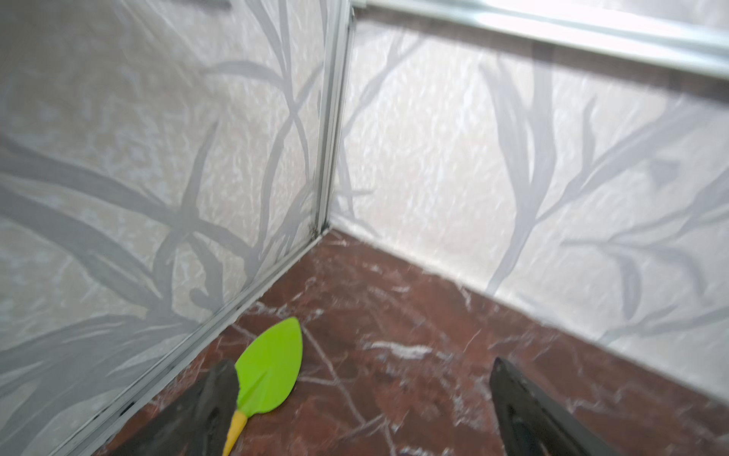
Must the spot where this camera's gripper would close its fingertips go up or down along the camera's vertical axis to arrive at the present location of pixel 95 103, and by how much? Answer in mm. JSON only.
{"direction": "up", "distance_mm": 141}

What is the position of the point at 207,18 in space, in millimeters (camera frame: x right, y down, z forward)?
(-155, -192, 252)

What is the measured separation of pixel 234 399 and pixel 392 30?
48.1 centimetres

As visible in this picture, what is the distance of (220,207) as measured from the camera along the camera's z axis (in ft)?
1.131

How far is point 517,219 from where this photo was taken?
45.0 cm

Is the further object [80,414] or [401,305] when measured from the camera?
[401,305]

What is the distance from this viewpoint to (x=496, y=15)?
1.087 feet

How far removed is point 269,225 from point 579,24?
505 millimetres

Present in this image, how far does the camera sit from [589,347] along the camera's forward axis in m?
0.430

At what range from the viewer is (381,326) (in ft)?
1.259

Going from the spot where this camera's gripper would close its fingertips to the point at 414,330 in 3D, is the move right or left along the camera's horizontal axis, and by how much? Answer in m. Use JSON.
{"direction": "right", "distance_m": 0.079}

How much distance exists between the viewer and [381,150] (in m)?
0.495

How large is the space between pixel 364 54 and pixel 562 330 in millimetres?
568

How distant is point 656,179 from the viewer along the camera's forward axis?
0.358 m

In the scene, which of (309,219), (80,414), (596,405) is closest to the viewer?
(80,414)

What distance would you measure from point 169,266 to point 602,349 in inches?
26.23

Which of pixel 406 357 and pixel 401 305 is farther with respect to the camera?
pixel 401 305

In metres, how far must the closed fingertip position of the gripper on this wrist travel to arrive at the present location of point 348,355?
0.267

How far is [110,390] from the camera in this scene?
0.938 ft

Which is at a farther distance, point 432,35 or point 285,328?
point 432,35

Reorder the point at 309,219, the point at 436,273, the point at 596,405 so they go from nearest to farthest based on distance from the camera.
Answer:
the point at 596,405 → the point at 436,273 → the point at 309,219

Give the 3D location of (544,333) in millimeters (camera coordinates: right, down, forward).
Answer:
(310, 169, 436)

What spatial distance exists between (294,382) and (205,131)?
28.4 centimetres

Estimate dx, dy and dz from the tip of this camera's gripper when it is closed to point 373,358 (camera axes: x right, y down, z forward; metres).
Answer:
(0.014, 0.113, 0.246)

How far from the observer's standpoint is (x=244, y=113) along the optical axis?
0.329 m

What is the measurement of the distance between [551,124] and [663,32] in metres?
0.125

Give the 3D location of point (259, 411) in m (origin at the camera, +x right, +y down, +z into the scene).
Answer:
(-0.108, 0.179, 0.265)
